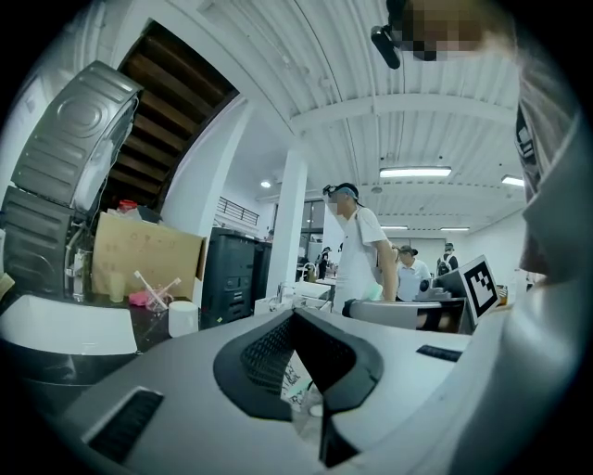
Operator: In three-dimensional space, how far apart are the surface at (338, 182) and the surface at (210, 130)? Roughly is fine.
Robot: 8 feet
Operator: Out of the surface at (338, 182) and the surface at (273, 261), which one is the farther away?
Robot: the surface at (338, 182)
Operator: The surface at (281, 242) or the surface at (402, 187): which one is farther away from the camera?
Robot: the surface at (402, 187)
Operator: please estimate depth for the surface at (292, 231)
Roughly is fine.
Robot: 5 feet
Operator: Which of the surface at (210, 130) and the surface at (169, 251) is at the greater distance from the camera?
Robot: the surface at (210, 130)
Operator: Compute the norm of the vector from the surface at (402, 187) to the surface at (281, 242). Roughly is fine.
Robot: 9 feet
